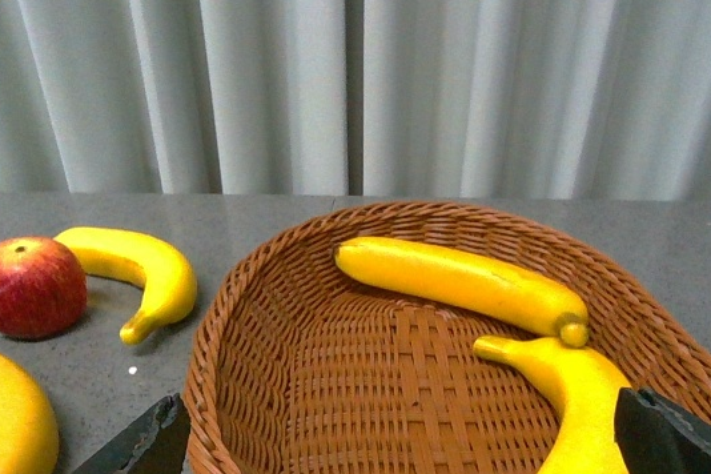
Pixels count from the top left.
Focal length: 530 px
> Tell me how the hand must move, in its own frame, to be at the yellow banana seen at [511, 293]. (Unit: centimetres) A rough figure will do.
right by 10 centimetres, down by 11 centimetres, forward by 22 centimetres
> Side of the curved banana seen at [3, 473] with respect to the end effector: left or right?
left
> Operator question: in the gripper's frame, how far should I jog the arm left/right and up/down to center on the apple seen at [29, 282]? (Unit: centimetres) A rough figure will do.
left by 22 centimetres, down by 11 centimetres
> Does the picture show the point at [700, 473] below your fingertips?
yes
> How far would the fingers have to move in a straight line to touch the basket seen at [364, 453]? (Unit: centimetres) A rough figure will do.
19 centimetres
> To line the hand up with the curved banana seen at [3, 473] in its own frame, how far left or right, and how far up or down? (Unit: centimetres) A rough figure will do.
left by 16 centimetres, down by 12 centimetres
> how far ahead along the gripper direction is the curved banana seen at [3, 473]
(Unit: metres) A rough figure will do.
0.09 metres
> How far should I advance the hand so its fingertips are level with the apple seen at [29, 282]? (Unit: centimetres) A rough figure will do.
24 centimetres
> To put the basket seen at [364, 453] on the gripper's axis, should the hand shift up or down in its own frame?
down
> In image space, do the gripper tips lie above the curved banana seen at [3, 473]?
yes
